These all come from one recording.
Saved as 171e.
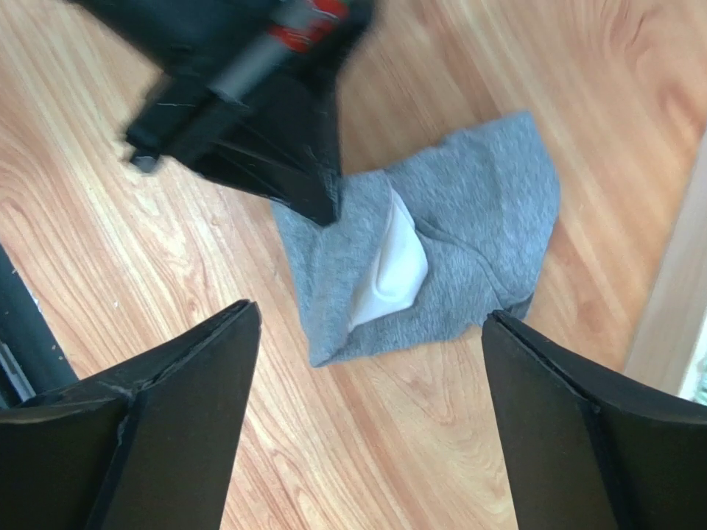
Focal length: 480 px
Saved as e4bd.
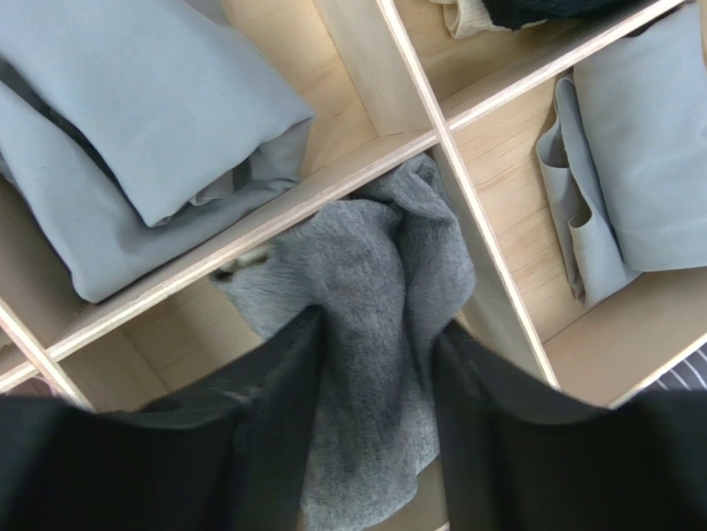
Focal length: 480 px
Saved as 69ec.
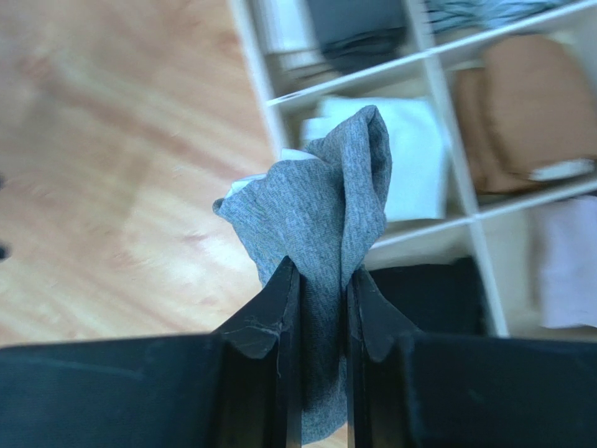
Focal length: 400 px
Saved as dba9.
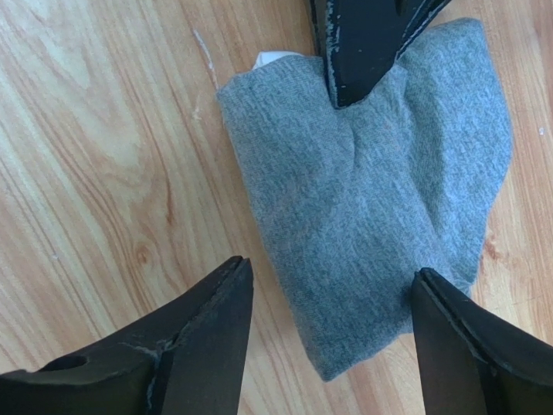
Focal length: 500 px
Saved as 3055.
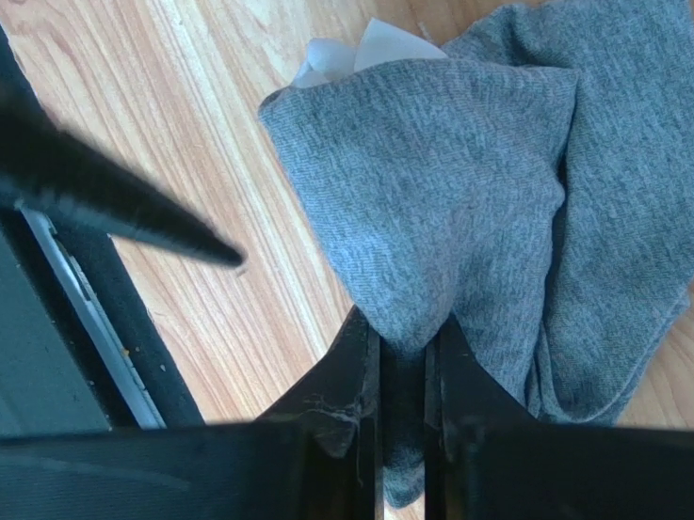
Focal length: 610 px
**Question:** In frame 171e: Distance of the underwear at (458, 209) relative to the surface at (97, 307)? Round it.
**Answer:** approx. 20 cm

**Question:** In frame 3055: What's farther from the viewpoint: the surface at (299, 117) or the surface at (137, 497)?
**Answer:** the surface at (299, 117)

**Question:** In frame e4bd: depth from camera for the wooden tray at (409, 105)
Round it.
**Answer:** approx. 13 cm

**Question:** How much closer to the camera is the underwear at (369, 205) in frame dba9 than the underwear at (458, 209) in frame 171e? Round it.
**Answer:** 10 cm

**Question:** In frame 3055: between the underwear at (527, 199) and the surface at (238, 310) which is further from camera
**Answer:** the surface at (238, 310)

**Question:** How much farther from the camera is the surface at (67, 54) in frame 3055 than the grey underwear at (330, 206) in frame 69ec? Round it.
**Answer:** 6 cm

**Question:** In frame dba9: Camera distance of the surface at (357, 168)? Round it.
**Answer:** approx. 15 cm

